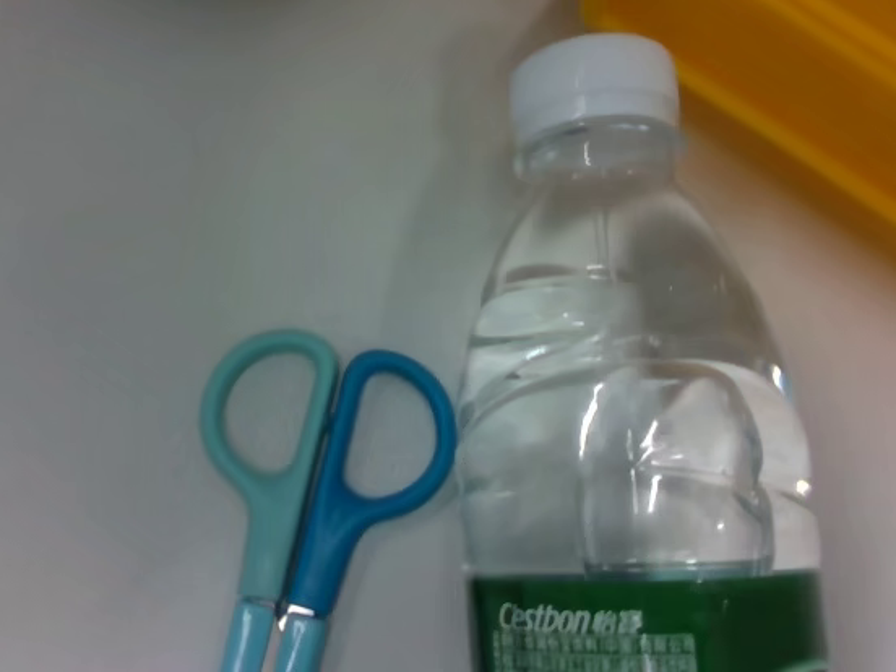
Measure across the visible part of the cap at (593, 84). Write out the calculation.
True span ~ 3.0 cm
Edges: (511, 95), (675, 74)
Span in pixels = sqrt((675 - 511)**2 + (95 - 74)**2) = 165 px
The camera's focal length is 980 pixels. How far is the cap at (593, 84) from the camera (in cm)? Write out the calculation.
Depth = focal length * true span / span in pixels = 980 * 3.0 / 165 = 17.8 cm
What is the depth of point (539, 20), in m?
0.228
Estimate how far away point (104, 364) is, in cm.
20.7
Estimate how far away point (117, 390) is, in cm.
20.6
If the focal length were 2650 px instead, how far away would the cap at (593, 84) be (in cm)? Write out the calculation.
Depth = focal length * true span / span in pixels = 2650 * 3.0 / 165 = 48.2 cm
